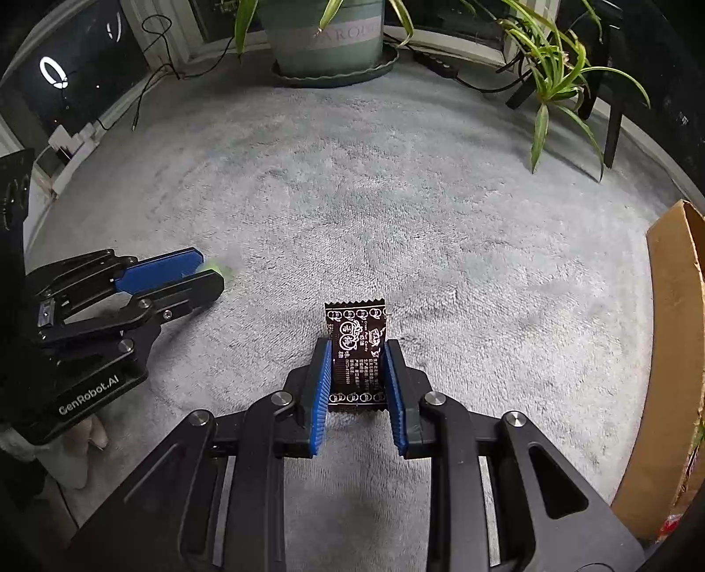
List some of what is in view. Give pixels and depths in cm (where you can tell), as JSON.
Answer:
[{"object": "green candy", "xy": [227, 270]}, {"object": "carpet", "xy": [397, 198], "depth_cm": 16.5}, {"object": "box", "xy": [674, 352]}]

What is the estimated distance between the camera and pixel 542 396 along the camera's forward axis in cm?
11.0

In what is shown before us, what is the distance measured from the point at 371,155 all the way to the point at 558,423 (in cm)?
21.3

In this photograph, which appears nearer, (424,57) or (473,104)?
(473,104)

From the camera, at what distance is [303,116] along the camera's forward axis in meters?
0.212

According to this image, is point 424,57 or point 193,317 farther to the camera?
point 424,57

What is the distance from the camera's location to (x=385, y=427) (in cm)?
11.4

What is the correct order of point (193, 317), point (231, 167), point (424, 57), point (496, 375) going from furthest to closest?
point (424, 57) > point (231, 167) > point (193, 317) > point (496, 375)

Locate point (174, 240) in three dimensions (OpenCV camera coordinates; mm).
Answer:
(-134, -28, 169)

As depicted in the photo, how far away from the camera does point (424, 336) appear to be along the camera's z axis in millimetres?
130

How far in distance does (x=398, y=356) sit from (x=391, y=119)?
0.191 meters

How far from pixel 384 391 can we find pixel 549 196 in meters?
0.180

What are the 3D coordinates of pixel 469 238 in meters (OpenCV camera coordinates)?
(0.068, -0.024, 0.150)

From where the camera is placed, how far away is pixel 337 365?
11.8cm

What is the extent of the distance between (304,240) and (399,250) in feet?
0.184

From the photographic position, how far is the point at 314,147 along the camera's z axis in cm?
19.1

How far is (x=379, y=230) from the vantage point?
15.7 cm

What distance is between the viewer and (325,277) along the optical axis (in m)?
0.148
